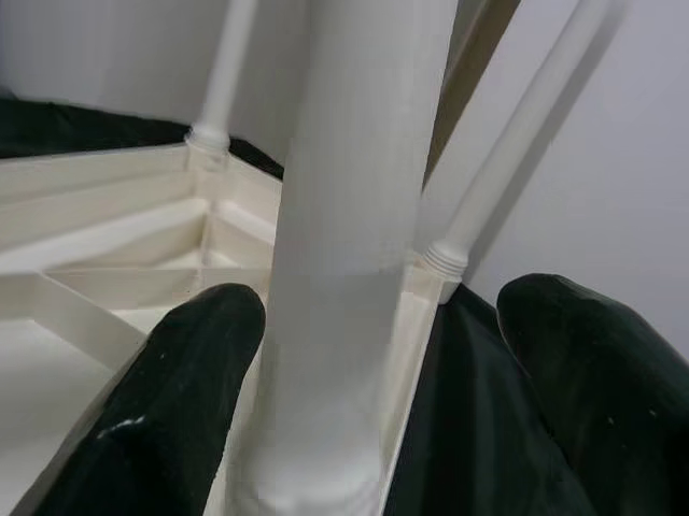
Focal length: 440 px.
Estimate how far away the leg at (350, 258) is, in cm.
10.7
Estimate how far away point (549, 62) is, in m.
0.399
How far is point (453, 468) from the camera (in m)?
0.292
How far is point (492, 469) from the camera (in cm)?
30.7
